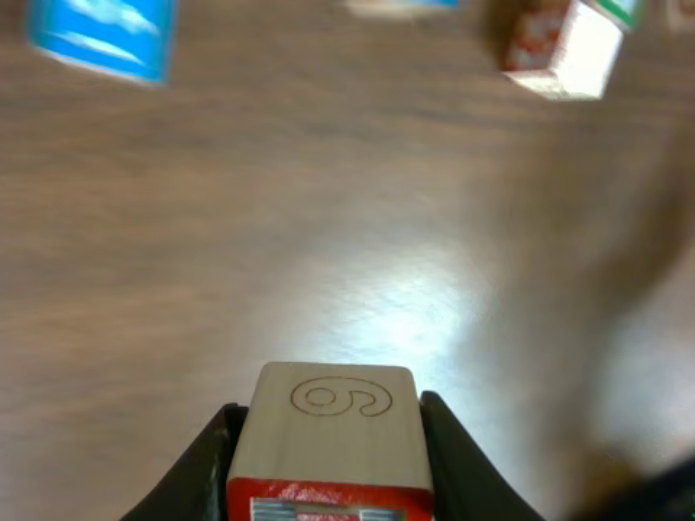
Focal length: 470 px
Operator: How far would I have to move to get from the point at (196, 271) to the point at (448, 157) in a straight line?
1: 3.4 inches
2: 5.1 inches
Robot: 2
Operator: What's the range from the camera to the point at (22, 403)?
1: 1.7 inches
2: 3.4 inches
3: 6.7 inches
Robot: 3
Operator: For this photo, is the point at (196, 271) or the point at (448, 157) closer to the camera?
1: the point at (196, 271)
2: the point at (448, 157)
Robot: 1
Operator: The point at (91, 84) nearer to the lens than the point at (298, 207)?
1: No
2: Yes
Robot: 2
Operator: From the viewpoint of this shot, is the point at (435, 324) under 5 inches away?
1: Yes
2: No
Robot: 2
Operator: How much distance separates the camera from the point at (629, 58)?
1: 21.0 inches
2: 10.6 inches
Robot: 2
